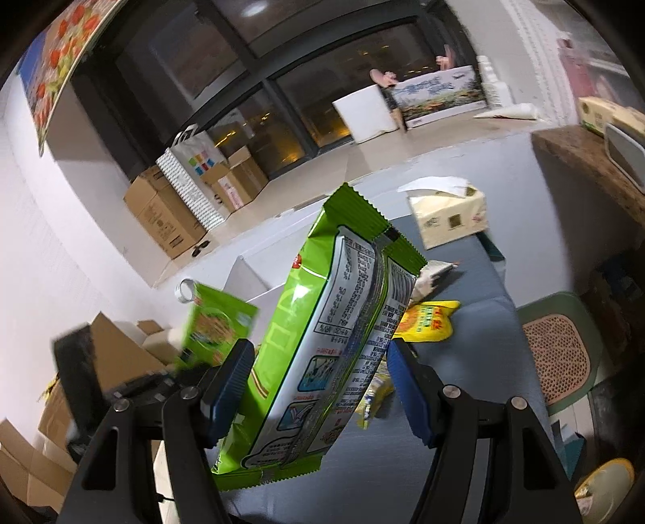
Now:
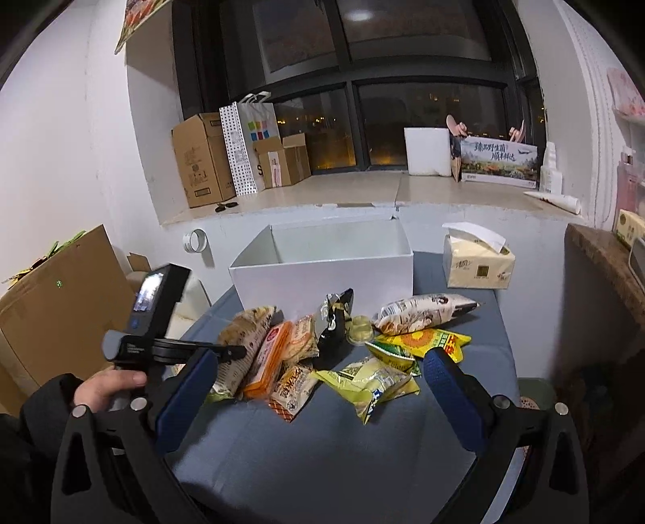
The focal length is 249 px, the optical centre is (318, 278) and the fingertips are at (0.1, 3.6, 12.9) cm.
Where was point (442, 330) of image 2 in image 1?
[428, 302]
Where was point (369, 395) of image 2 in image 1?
[363, 402]
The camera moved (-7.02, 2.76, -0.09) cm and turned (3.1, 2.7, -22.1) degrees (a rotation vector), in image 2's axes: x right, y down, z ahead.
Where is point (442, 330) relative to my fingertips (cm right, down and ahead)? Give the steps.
Same point in image 1: (428, 302)
Lens distortion: too large to triangulate
Depth: about 31.6 cm
Right of the camera: about 17.8 cm
Down from the camera: about 7.4 cm
From the fingertips = (right, down, depth) - fingertips = (17.8, 7.4, 31.6) - (0.1, 3.6, 12.9) = (17.7, 3.8, 18.7) cm
Is that point where the fingertips would close? no
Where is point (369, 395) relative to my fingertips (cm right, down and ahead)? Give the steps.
Same point in image 1: (363, 402)
Lens distortion: too large to triangulate
Depth: about 22.5 cm
Right of the camera: about 5.2 cm
Down from the camera: about 11.7 cm
From the fingertips = (right, down, depth) - fingertips = (5.2, 11.7, 22.5) - (0.1, 3.6, 12.9) = (5.1, 8.1, 9.6) cm
Is that point where the fingertips would close? no
